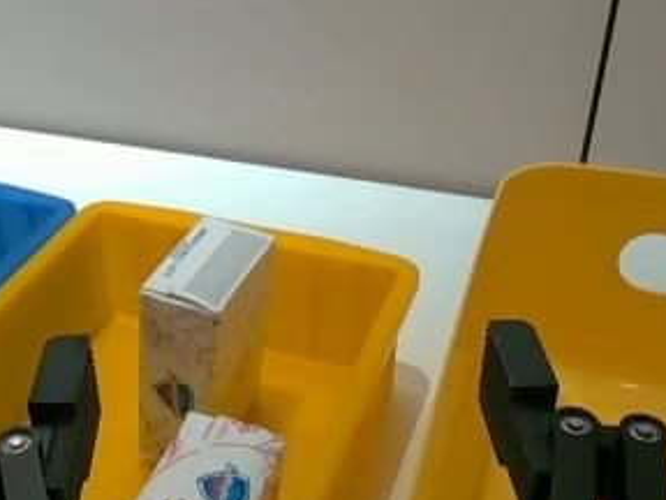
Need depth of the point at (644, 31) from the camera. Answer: 53.6 centimetres.
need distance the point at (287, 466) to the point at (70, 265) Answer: 14.8 centimetres.
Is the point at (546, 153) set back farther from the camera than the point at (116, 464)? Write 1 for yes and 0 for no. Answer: 1
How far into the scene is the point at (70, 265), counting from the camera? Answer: 44.9 centimetres.
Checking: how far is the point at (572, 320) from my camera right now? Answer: 45.4 centimetres.
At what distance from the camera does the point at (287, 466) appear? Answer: 41.6 centimetres.
